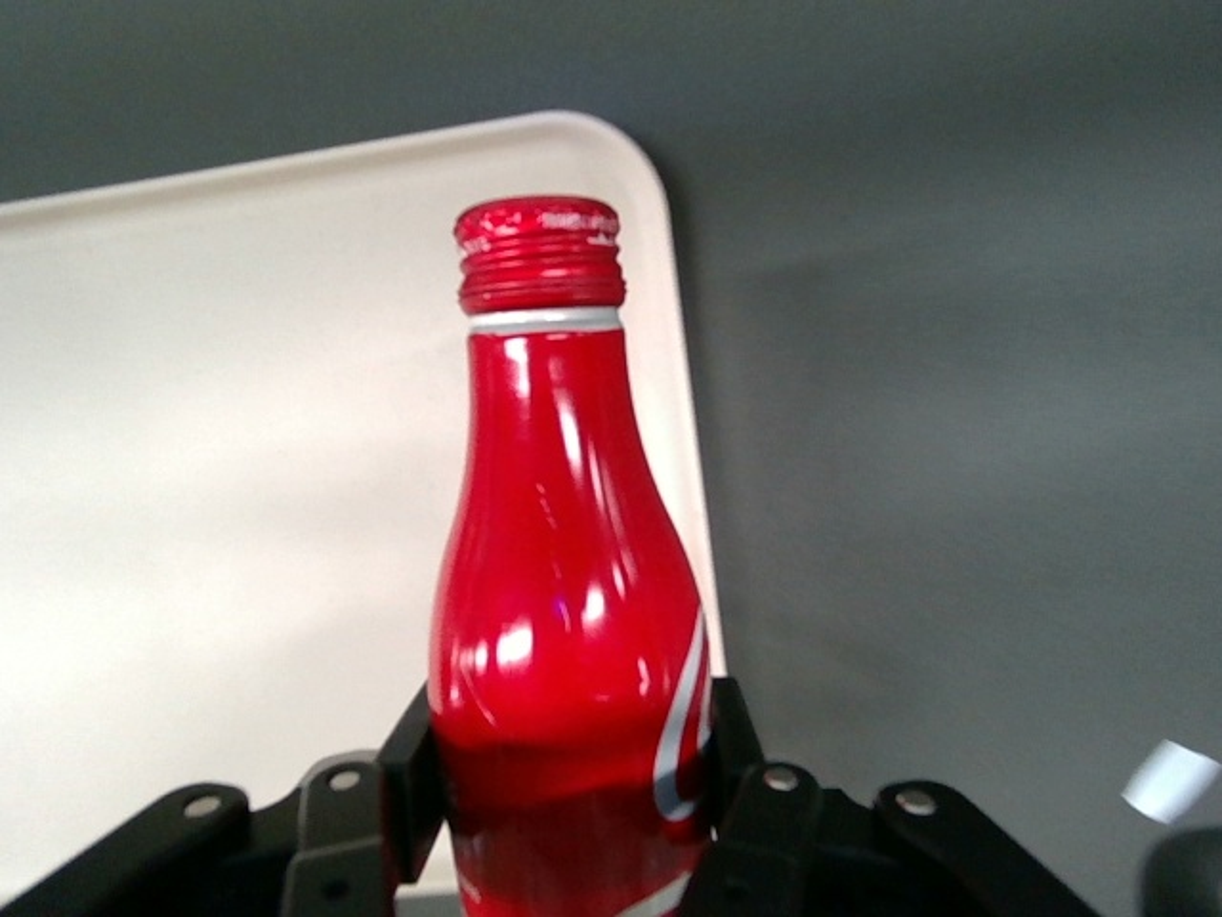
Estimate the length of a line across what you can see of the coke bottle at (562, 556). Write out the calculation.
Real size ≈ 4.3 cm
Edge pixels: (445, 556), (686, 556)
Size in the image = 686 - 445 = 241 px
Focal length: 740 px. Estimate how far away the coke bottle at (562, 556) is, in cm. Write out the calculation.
Distance = focal length × real size / size in the image = 740 × 4.3 / 241 = 13.2 cm
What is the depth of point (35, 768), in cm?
29.2
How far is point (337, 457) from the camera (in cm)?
26.4
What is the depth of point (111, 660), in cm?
28.2
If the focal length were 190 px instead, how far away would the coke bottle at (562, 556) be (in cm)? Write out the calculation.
Distance = focal length × real size / size in the image = 190 × 4.3 / 241 = 3.4 cm
